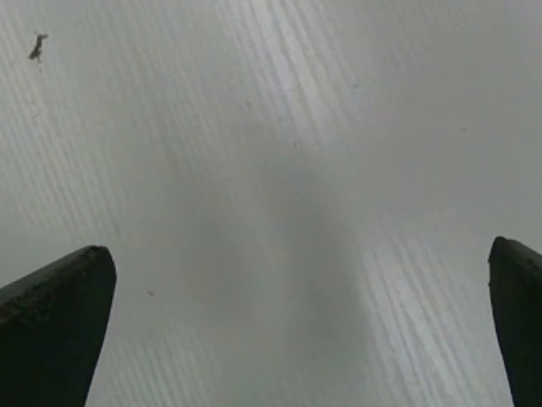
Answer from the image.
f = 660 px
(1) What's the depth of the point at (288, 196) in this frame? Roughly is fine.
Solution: 28 cm
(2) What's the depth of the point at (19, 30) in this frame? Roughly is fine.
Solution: 28 cm
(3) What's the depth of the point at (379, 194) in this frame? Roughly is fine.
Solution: 28 cm
